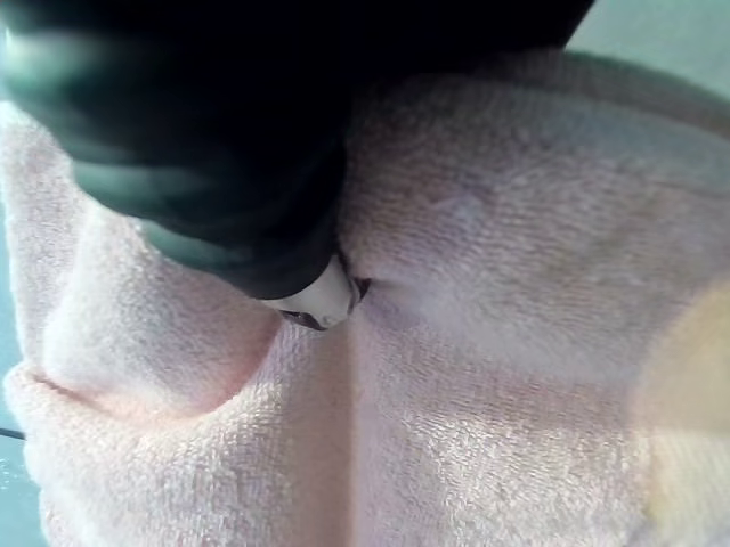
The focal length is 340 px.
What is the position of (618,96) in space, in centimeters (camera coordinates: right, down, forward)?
(5.7, -4.1, 7.3)

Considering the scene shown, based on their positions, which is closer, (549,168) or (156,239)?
(156,239)

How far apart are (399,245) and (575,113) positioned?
49 millimetres

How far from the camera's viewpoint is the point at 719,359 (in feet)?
0.339

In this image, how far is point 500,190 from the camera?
3.41 inches

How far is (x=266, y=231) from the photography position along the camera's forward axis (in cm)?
6.3

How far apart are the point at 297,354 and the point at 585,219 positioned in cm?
8.5

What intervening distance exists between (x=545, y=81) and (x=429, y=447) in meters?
0.096

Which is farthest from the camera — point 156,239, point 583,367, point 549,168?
point 583,367

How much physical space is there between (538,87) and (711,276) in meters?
0.088

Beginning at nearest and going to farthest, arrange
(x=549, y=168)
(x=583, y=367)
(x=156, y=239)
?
(x=156, y=239) < (x=549, y=168) < (x=583, y=367)

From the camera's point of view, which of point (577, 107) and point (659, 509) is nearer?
point (577, 107)

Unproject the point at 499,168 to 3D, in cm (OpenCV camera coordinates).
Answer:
(3.6, -2.9, 8.5)

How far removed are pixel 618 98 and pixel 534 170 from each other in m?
0.021

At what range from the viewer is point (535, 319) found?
100 mm

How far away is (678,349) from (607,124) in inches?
2.96

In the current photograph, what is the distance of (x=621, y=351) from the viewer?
0.106 m

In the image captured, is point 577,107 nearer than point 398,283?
Yes

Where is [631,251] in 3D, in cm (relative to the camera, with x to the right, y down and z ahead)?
(7.9, -1.0, 9.7)

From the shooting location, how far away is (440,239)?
0.092 metres

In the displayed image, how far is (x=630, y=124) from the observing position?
8.1 centimetres

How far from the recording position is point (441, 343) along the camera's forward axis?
10.1 cm

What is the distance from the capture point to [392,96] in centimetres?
7.6
